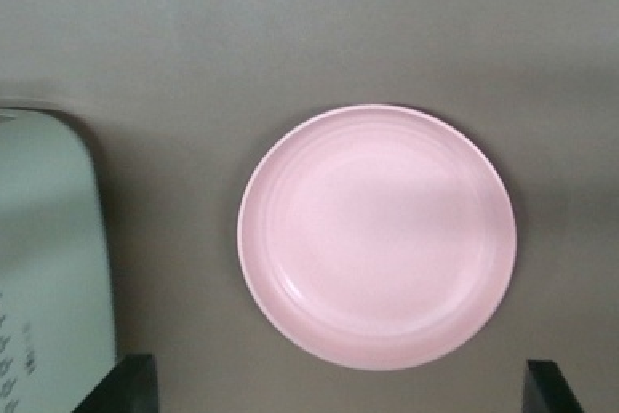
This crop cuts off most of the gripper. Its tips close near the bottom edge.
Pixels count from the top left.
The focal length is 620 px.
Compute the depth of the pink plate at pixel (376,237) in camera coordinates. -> About 46.3 centimeters.
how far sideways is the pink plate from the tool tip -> Right 0.7 centimeters.
